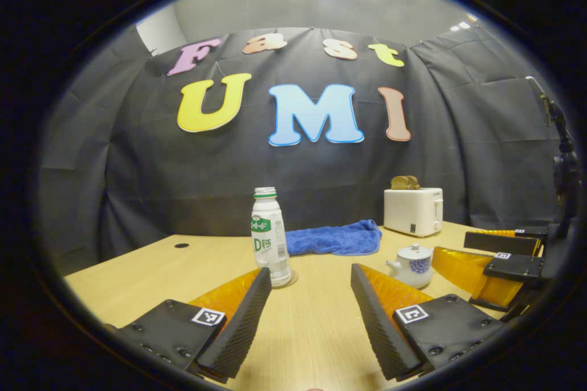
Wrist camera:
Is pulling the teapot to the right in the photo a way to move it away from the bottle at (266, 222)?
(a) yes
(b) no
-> (a)
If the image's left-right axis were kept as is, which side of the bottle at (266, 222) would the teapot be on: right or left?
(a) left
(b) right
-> (b)
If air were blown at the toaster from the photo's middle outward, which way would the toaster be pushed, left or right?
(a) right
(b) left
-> (a)
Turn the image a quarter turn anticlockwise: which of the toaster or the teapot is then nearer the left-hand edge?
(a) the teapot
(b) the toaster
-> (b)
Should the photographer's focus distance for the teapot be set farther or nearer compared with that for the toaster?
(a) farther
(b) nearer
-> (b)
